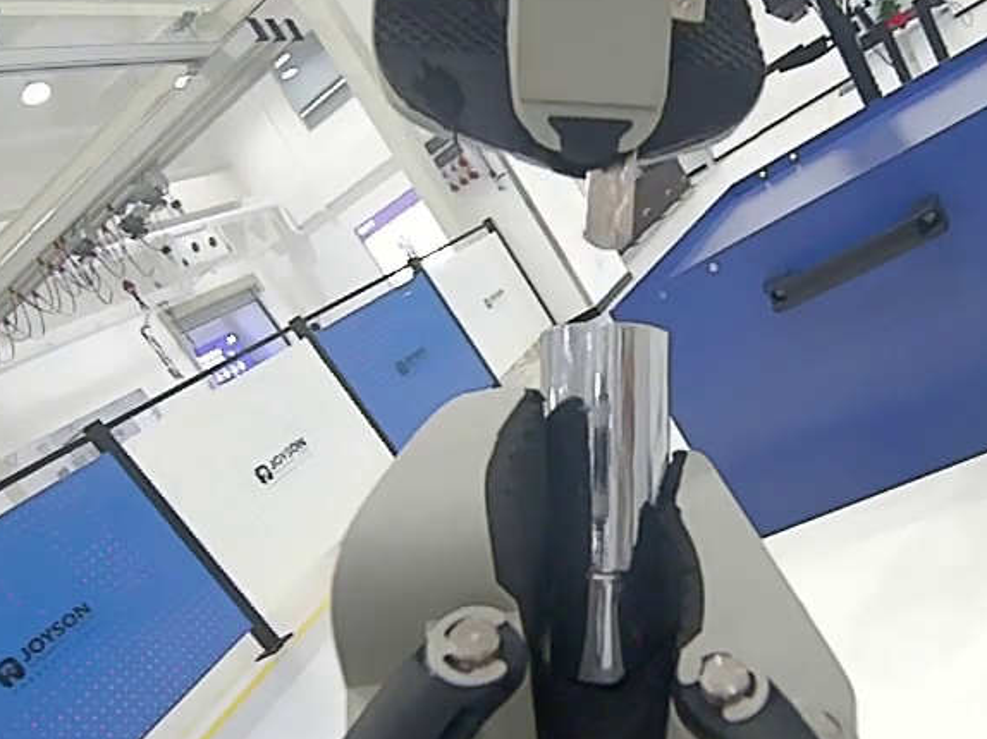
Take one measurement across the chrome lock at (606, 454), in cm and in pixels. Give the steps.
True size ≈ 5.3 cm
Endpoints: (601, 315), (616, 681)
Apparent size = √((616 - 601)² + (681 - 315)²) = 366 px
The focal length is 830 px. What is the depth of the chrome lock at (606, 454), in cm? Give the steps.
Distance = focal length × true size / apparent size = 830 × 5.3 / 366 = 12.0 cm
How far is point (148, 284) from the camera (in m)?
5.826
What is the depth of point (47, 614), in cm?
290.4
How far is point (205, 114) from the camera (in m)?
5.523
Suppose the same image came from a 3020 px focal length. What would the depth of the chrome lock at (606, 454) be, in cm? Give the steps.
Distance = focal length × true size / apparent size = 3020 × 5.3 / 366 = 43.7 cm
